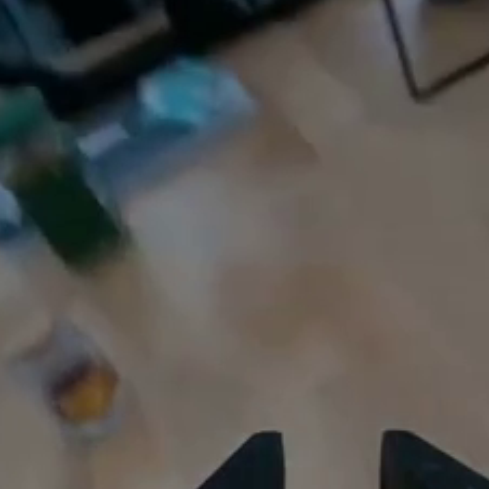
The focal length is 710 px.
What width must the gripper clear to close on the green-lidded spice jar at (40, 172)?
I'd say 0.045m.
